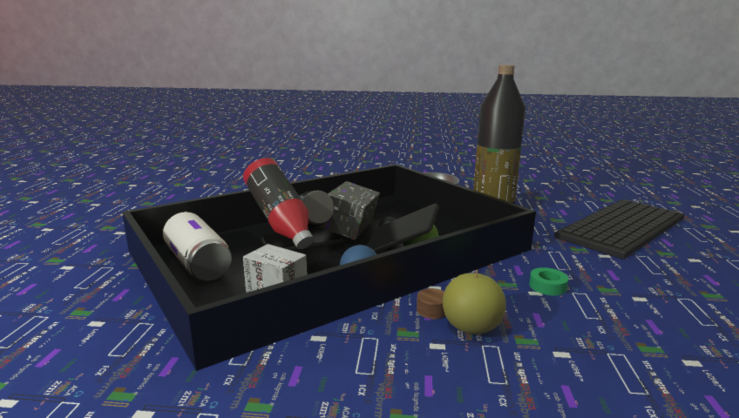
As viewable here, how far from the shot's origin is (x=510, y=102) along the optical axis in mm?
940

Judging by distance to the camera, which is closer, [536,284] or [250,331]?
[250,331]

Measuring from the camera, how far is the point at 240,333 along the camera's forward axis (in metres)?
0.58

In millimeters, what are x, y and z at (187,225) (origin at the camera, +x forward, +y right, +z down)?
(793, -294, 27)

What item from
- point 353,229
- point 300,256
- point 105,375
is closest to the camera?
point 105,375

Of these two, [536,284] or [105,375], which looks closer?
[105,375]

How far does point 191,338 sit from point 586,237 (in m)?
0.70

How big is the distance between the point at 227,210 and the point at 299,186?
15.6cm

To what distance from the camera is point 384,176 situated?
3.768 feet

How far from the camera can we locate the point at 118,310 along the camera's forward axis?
68.7 cm

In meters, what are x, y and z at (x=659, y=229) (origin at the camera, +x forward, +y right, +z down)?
(0.950, 0.561, 0.040)

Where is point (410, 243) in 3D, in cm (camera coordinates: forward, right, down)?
(82.8, 6.8, 5.8)

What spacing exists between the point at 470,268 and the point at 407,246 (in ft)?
0.48

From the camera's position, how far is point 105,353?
59.5cm

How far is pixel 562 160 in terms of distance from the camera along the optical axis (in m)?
1.52

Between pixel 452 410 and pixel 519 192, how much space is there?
797 millimetres

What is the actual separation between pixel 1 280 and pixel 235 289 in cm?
37.5

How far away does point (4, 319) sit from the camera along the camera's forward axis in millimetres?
664

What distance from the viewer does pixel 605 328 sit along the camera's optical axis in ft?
2.14

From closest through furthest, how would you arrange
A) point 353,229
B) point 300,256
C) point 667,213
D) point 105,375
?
point 105,375, point 300,256, point 353,229, point 667,213

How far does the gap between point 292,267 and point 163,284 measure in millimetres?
169

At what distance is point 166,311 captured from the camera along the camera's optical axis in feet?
2.17
